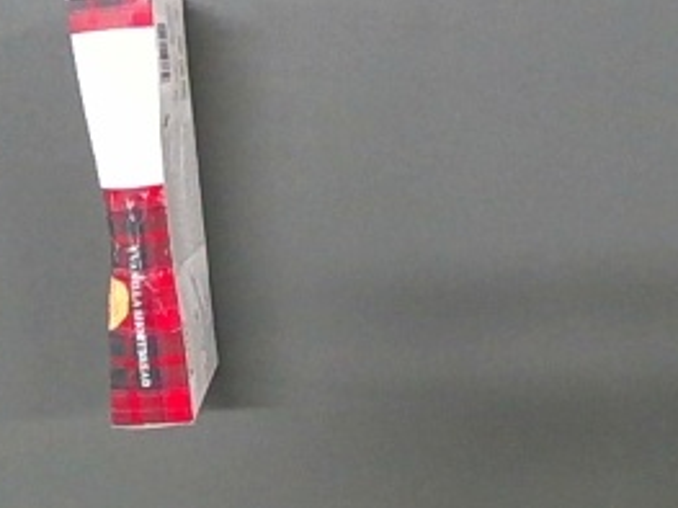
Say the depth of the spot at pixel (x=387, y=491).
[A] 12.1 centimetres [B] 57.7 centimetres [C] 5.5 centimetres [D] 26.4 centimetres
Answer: B
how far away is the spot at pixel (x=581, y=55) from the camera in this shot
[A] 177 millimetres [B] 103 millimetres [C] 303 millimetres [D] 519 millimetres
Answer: D
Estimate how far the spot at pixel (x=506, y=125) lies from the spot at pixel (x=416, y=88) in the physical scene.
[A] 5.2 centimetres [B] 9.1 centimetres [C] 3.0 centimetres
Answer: A
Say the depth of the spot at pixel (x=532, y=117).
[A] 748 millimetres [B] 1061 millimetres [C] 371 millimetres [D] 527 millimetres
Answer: D
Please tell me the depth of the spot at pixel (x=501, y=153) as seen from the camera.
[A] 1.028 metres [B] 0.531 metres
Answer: B
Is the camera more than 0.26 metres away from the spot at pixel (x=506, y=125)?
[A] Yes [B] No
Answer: A
